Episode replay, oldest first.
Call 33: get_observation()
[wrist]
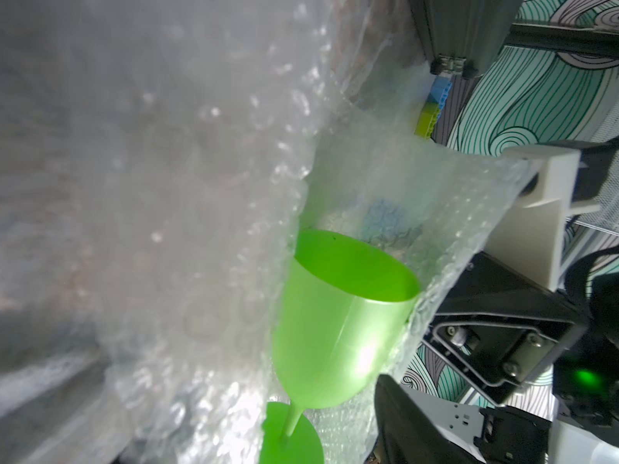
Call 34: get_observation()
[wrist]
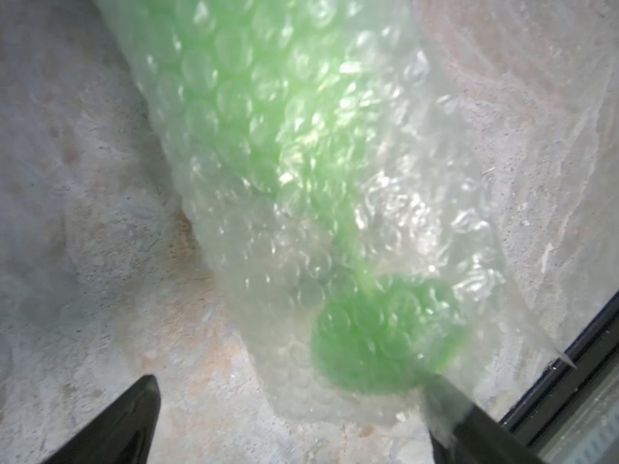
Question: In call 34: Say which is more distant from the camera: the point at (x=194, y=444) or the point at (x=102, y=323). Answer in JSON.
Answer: {"result": "point at (x=194, y=444)"}

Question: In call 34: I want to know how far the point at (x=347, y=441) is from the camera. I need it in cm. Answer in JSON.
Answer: {"result_cm": 20.1}

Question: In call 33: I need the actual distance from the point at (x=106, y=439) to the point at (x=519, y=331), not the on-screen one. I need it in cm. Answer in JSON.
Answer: {"result_cm": 19.9}

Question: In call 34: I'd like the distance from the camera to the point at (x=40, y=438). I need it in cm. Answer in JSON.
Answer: {"result_cm": 13.3}

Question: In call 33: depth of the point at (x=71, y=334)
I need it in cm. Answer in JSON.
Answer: {"result_cm": 5.7}

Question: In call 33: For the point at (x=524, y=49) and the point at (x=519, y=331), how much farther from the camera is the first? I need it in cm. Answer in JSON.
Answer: {"result_cm": 47.4}

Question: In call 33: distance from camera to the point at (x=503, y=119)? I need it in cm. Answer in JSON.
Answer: {"result_cm": 68.4}

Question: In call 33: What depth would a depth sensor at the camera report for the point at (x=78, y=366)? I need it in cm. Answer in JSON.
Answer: {"result_cm": 6.2}

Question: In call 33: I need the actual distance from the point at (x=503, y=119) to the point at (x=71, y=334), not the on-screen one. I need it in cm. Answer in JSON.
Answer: {"result_cm": 86.9}

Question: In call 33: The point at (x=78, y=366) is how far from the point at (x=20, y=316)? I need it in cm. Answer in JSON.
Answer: {"result_cm": 2.3}

